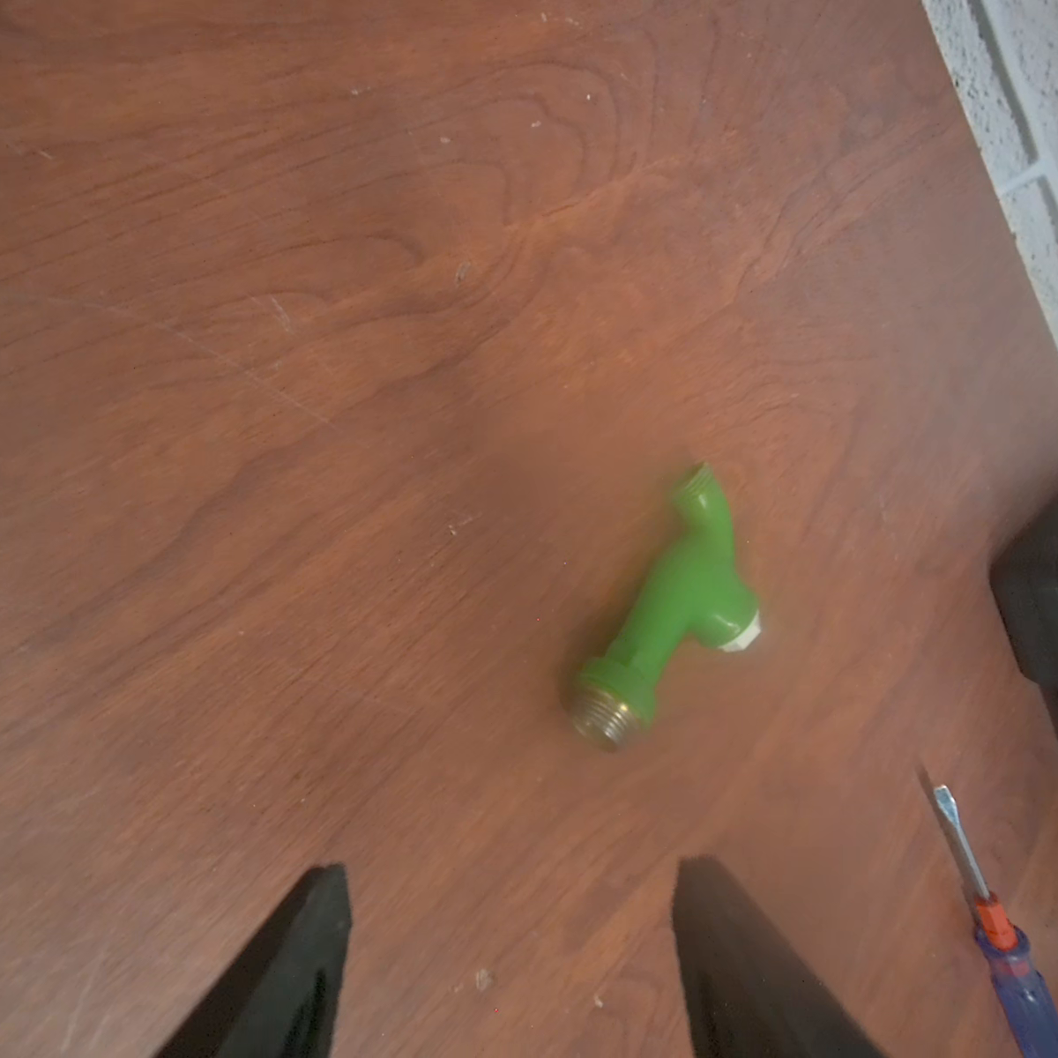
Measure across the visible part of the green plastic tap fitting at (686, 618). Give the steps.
Actual size ≈ 8.8 cm
Edges: (622, 742), (734, 528)
Apparent size = √((734 − 622)² + (742 − 528)²) = 242 px
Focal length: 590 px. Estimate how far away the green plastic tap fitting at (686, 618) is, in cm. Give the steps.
Distance from the camera = focal length × actual size / apparent size = 590 × 8.8 / 242 = 21.5 cm
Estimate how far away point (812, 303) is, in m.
0.300
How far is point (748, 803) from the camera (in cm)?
24.0
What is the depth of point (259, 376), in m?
0.171
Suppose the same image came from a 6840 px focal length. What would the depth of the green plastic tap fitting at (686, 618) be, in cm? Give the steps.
Distance from the camera = focal length × actual size / apparent size = 6840 × 8.8 / 242 = 248.7 cm
